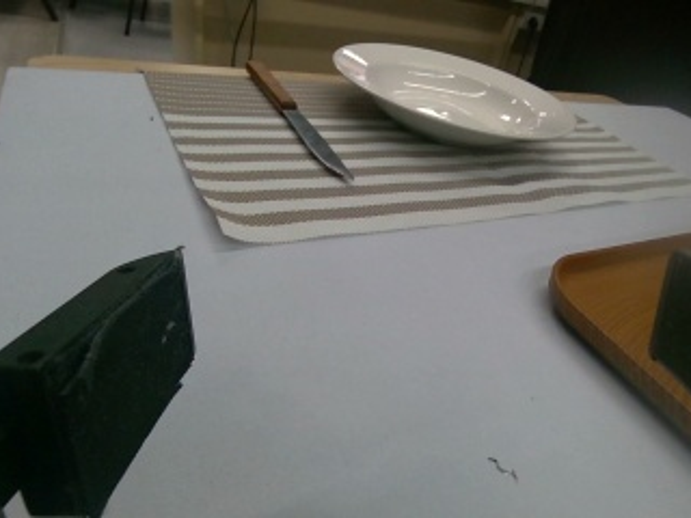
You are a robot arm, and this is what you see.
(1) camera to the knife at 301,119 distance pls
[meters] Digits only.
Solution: 0.343
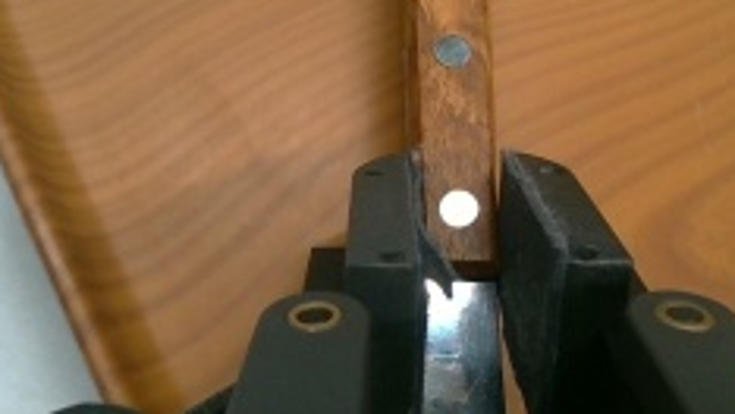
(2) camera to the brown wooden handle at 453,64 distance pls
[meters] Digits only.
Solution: 0.102
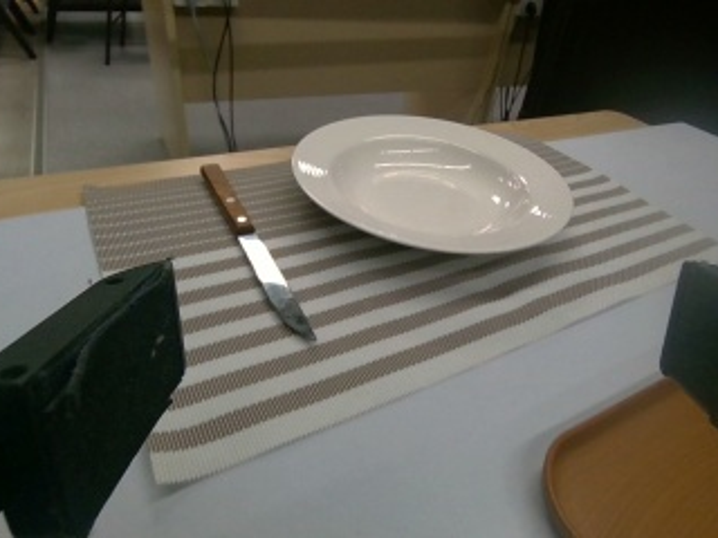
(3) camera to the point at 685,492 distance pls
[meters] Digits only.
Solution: 0.210
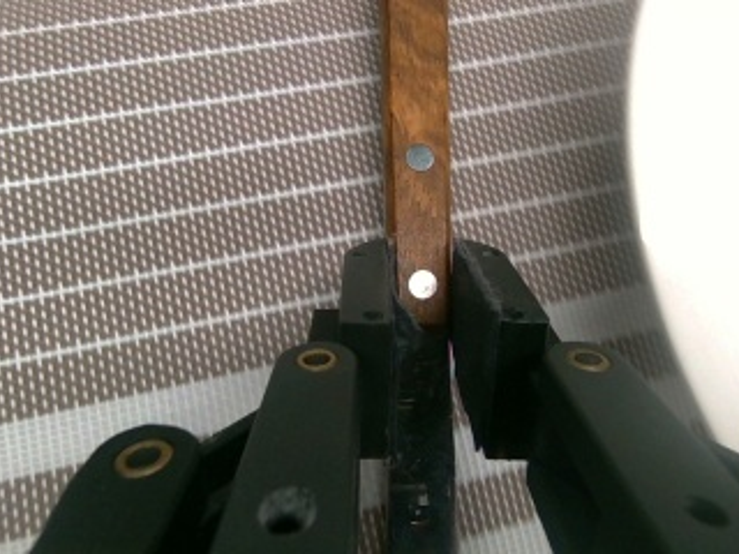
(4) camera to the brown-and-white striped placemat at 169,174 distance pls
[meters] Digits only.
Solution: 0.118
